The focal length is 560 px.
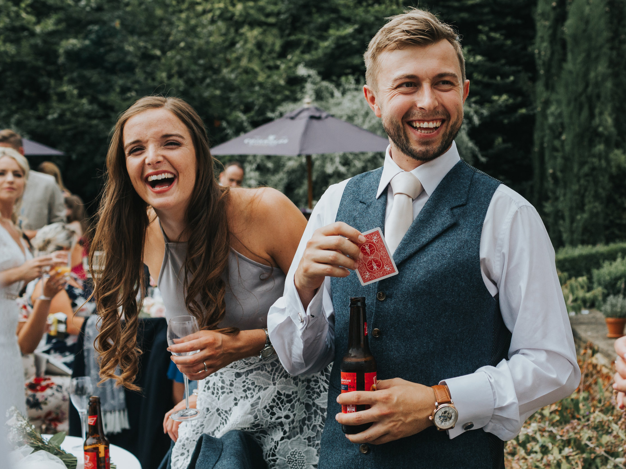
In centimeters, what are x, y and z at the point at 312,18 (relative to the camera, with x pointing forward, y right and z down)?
(1364, -2, -523)

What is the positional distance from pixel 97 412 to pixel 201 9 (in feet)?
41.9

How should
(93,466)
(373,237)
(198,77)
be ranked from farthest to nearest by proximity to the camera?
(198,77) → (93,466) → (373,237)

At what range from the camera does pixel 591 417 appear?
9.67ft

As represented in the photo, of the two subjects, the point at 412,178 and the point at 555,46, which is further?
the point at 555,46

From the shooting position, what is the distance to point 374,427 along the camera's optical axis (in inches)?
52.6

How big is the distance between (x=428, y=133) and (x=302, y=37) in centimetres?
1283

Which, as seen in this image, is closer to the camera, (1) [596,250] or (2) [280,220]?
(2) [280,220]

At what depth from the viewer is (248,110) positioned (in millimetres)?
13465

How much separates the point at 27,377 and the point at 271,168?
8.39 metres

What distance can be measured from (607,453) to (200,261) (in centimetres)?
218

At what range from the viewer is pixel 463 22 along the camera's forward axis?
13106 millimetres

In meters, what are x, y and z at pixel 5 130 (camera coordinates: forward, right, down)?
(5.45, -2.97, -1.00)

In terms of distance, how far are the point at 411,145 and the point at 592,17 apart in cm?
818

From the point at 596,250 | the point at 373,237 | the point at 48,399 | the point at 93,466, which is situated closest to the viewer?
the point at 373,237

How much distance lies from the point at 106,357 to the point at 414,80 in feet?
4.76

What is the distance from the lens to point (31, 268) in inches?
130

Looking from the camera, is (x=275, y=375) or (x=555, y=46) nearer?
(x=275, y=375)

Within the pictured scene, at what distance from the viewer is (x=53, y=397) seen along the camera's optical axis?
3894 mm

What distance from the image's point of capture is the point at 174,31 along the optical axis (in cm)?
1233

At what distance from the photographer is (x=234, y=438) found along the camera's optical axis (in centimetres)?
184

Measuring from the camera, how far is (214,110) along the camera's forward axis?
12442 mm

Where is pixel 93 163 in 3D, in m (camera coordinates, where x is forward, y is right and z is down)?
(12.91, -5.01, -1.62)
